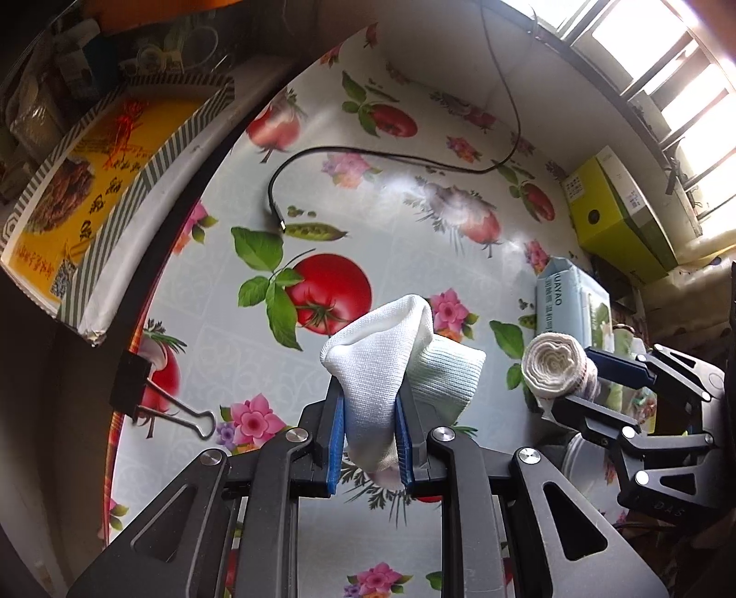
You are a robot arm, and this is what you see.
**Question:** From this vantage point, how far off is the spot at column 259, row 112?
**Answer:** 292 millimeters.

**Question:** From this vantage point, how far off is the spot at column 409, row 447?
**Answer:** 76 millimeters.

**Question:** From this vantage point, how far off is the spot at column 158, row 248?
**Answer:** 211 millimeters.

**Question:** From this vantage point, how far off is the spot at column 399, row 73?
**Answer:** 339 millimeters.

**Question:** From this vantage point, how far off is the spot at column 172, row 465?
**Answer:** 151 millimeters.

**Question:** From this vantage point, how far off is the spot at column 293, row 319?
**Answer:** 208 millimeters.

